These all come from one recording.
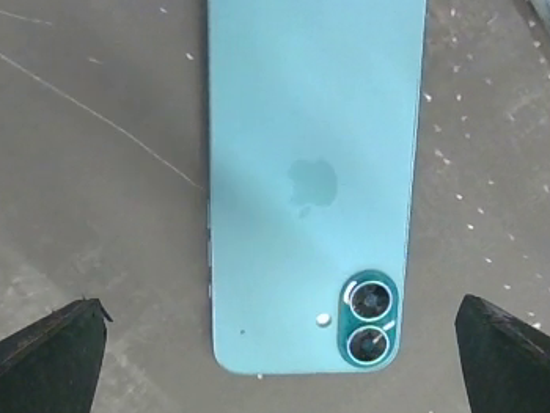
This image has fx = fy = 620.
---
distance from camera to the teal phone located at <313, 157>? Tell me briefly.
That's 0.211 metres.
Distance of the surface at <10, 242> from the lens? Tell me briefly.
0.217 metres.
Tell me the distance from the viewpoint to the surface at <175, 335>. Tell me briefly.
The surface at <175, 335> sits about 0.230 metres away.
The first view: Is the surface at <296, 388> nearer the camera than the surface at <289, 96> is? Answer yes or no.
no
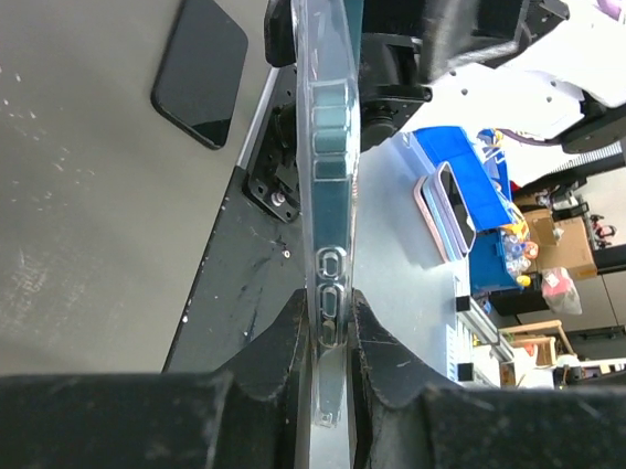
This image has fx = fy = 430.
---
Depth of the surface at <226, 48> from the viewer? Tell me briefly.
Maybe 0.414 metres.
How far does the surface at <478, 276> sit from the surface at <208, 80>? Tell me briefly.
About 2.757 metres, straight-line.
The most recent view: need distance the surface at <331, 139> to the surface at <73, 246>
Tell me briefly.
roughly 0.235 metres
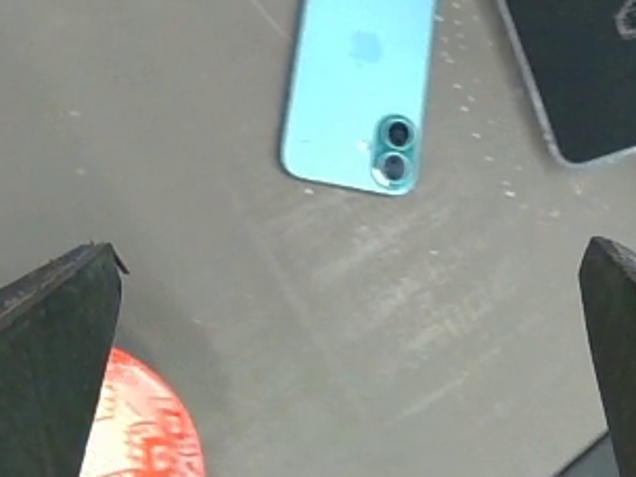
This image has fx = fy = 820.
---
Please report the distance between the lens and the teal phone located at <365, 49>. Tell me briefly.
It's roughly 0.416 metres from the lens.
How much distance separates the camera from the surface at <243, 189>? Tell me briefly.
Looks like 0.401 metres.
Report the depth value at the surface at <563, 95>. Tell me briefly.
About 0.431 metres.
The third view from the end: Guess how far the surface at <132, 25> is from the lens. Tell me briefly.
Roughly 0.203 metres from the viewpoint.
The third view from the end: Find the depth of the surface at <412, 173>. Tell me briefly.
Approximately 0.217 metres.
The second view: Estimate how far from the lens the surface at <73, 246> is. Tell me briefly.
The camera is 0.259 metres from the surface at <73, 246>.
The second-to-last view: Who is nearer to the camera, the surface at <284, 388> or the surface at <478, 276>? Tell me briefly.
It looks like the surface at <284, 388> is nearer.
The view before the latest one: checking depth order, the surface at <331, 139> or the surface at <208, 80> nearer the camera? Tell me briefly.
That's the surface at <331, 139>.
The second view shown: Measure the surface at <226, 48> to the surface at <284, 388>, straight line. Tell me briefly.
Straight line: 0.409 metres.
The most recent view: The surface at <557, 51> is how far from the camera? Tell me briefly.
Maybe 0.430 metres.
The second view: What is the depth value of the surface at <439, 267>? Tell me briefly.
Roughly 0.747 metres from the viewpoint.
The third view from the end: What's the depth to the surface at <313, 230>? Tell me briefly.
It's roughly 0.218 metres from the lens.
